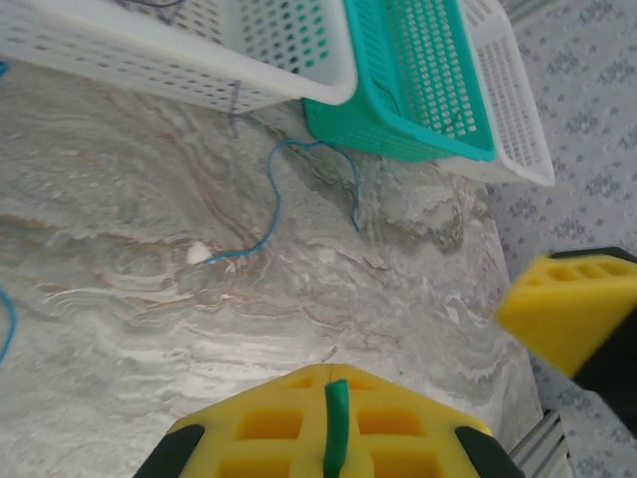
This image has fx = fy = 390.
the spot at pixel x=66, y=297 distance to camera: 222 mm
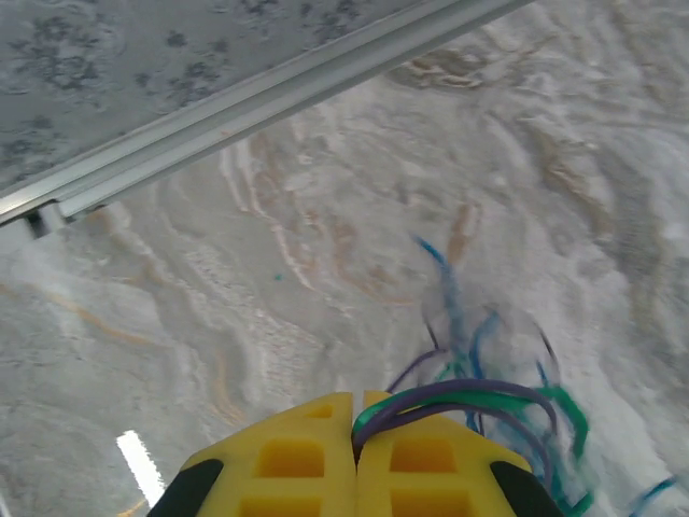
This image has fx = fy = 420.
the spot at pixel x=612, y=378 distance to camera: 233 mm
